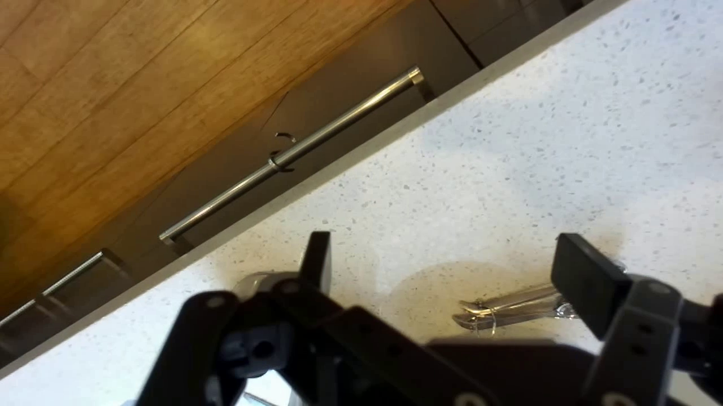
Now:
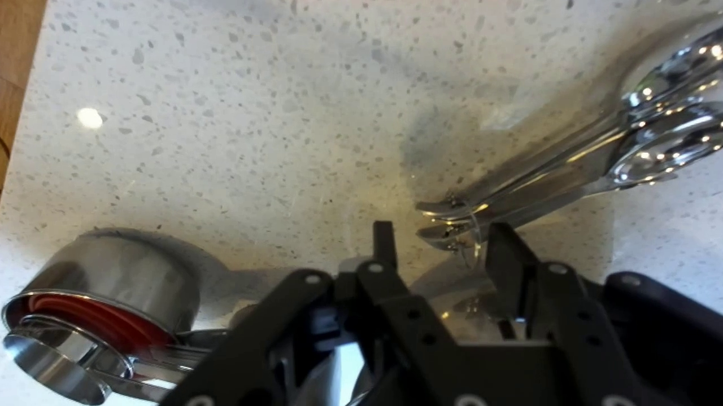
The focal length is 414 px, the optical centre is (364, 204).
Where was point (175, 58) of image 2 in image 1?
[382, 210]
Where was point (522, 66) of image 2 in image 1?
[531, 255]
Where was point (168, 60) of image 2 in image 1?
[378, 209]
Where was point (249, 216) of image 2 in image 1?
[367, 286]
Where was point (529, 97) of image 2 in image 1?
[529, 267]
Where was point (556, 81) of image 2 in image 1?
[543, 264]
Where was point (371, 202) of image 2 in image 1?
[436, 294]
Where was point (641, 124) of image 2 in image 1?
hidden
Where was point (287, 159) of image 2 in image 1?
[406, 264]
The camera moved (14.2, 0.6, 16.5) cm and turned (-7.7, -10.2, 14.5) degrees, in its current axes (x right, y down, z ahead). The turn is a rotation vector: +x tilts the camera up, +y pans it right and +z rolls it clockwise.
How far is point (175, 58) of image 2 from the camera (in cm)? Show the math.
In image 1: (382, 210)
Lens distortion: small
Corrected for the turn = (382, 210) rotated by (7.7, 10.2, -14.5) degrees = (451, 140)
Parallax in x = 451 - 175 = 276 px
Pixels from centre = 451 - 364 = 87 px
Depth = (focal length · move right - pixels from centre · move ahead) / parallax = (414 · 14.2 - 87 · 16.5) / 276 = (5878.8 - 1435.5) / 276 = 4443.3 / 276 = 16.1 cm
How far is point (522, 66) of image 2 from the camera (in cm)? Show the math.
In image 1: (531, 255)
Lens distortion: small
Corrected for the turn = (531, 255) rotated by (7.7, 10.2, -14.5) degrees = (625, 144)
Parallax in x = 625 - 522 = 103 px
Pixels from centre = 625 - 364 = 261 px
Depth = (focal length · move right - pixels from centre · move ahead) / parallax = (414 · 14.2 - 261 · 16.5) / 103 = (5878.8 - 4306.5) / 103 = 1572.3 / 103 = 15.3 cm
